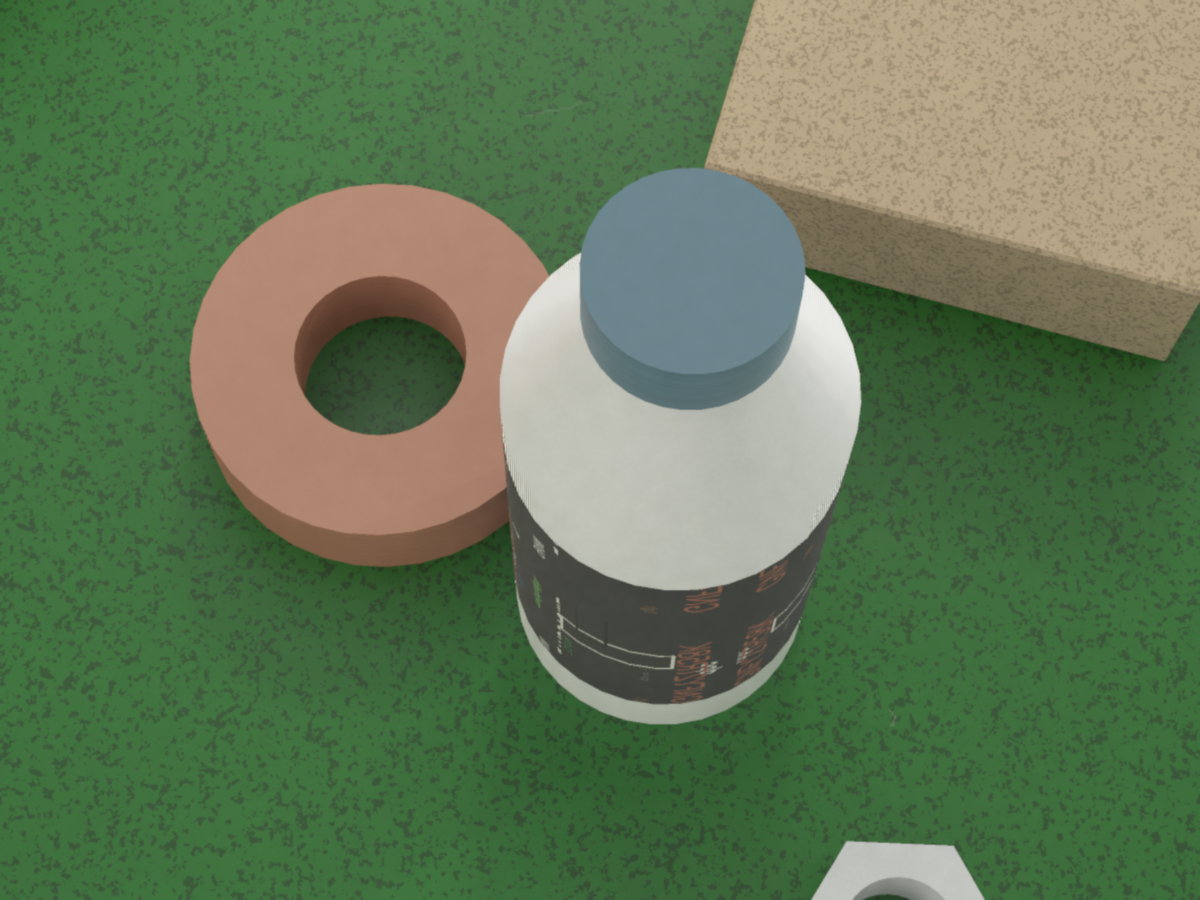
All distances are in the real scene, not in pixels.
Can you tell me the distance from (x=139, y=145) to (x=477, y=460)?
0.339ft

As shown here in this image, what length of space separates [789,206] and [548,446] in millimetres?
121

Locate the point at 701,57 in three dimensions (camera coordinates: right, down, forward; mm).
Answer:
(21, -80, 493)

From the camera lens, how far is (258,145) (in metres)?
0.485

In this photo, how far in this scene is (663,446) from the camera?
33.7 cm

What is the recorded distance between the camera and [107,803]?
1.440 feet

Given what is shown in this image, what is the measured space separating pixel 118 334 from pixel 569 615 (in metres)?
0.125

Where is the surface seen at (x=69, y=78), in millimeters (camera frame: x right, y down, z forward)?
(-107, -75, 490)

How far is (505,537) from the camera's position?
0.457 meters

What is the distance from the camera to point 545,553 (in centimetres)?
37.9

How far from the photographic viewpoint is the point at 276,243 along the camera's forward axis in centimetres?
45.7

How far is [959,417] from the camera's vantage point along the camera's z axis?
0.466 m

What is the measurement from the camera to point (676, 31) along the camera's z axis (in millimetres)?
495

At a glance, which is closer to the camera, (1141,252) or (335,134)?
(1141,252)

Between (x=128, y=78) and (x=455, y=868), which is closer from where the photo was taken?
(x=455, y=868)

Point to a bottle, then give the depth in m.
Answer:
(674,448), 0.337 m

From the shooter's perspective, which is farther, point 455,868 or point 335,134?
point 335,134

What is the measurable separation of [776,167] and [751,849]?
0.125 meters
